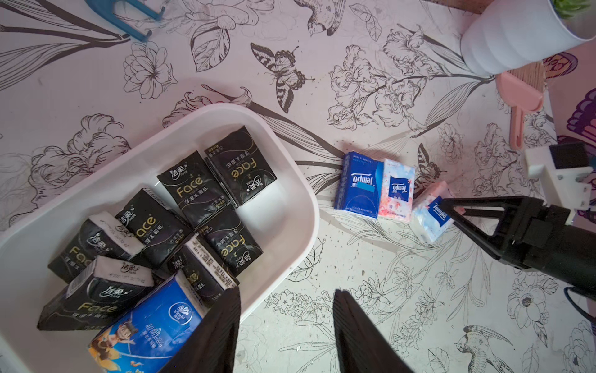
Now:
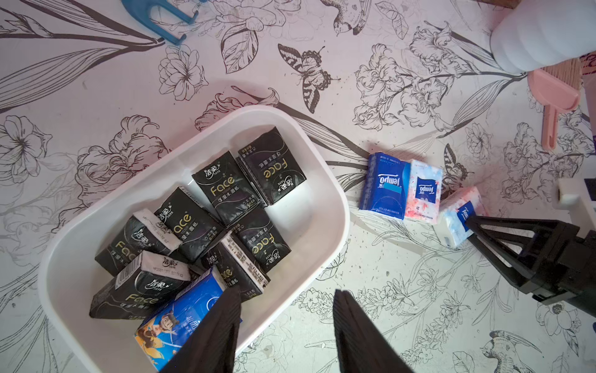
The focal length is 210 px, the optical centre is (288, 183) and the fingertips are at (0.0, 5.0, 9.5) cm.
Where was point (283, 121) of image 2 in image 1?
[251, 120]
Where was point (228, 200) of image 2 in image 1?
[196, 201]
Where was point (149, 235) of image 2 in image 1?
[107, 240]
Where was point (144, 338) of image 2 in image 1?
[99, 349]
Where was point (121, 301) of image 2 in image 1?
[72, 310]
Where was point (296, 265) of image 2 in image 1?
[268, 266]
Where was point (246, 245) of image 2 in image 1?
[215, 248]
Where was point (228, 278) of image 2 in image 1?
[194, 283]
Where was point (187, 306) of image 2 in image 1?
[147, 313]
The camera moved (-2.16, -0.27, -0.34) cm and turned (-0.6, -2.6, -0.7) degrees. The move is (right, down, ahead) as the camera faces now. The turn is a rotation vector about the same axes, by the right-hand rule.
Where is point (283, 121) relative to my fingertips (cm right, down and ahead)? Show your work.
Same point in image 1: (251, 120)
Lens distortion: small
Corrected for the turn = (251, 120) rotated by (0.6, 2.6, 0.7) degrees = (261, 118)
Disparity in x = 261 - 283 = -22 px
Pixels from centre = 261 - 288 = -27 px
Depth = (focal length × move right - pixels from centre × move ahead) / disparity = (210 × (-2.16) - (-27) × (-0.34)) / (-22) = (-453.6 - 9.18) / (-22) = -462.78 / (-22) = 21.0 cm
Right of the camera ≈ -0.4 cm
Down from the camera ≈ -5.8 cm
Offset = (right, down, depth) - fingertips = (-0.4, -5.8, 21.0) - (0.0, 5.0, 9.5) = (-0.4, -10.8, 11.5) cm
Would the fingertips close on that exact spot? no
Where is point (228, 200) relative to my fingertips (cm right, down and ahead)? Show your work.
Same point in image 1: (196, 201)
Lens distortion: small
Corrected for the turn = (196, 201) rotated by (0.6, 2.6, 0.7) degrees = (207, 197)
Disparity in x = 207 - 228 = -21 px
Pixels from centre = 207 - 288 = -81 px
Depth = (focal length × move right - pixels from centre × move ahead) / disparity = (210 × (-2.16) - (-81) × (-0.34)) / (-21) = (-453.6 - 27.54) / (-21) = -481.14 / (-21) = 22.9 cm
Right of the camera = (x - centre x) × depth / focal length = (228 - 288) × 22.9 / 210 = -6.5 cm
Down from the camera = (y - centre y) × depth / focal length = (200 - 183) × 22.9 / 210 = 1.9 cm
Offset = (right, down, depth) - fingertips = (-6.5, 1.9, 22.9) - (0.0, 5.0, 9.5) = (-6.5, -3.1, 13.4) cm
Would the fingertips close on that exact spot? no
